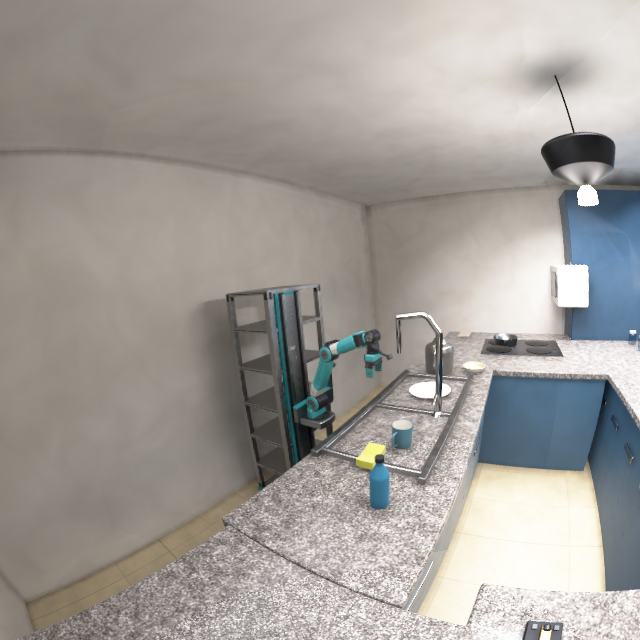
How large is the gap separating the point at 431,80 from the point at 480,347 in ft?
7.977

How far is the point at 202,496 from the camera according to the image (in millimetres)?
2022

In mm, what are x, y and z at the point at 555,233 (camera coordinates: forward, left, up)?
(2785, -2768, 1017)

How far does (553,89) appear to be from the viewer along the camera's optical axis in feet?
3.106

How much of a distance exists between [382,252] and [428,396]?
2747mm

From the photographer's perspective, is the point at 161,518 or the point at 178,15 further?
the point at 161,518

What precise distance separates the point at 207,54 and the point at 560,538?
10.507 ft

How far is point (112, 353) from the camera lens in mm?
1546

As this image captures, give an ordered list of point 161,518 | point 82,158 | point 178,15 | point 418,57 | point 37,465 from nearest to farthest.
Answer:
1. point 178,15
2. point 418,57
3. point 37,465
4. point 82,158
5. point 161,518

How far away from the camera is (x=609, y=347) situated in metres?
2.055

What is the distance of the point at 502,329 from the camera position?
3378 mm

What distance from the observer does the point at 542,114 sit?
4.046 ft

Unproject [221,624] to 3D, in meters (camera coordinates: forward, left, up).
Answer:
(0.481, 0.251, -0.777)

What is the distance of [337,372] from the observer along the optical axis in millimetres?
3595

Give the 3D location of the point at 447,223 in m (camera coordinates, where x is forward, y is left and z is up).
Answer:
(3.559, -1.620, 1.226)

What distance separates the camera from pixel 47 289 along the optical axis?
1.204 metres

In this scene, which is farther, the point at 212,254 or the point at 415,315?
the point at 212,254

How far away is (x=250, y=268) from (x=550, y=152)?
222.1cm

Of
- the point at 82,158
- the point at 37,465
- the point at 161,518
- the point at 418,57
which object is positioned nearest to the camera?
the point at 418,57

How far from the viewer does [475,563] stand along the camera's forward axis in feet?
4.214

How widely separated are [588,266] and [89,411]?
4347 mm

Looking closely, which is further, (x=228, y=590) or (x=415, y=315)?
(x=415, y=315)

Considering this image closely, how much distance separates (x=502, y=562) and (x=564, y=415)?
1.249 meters
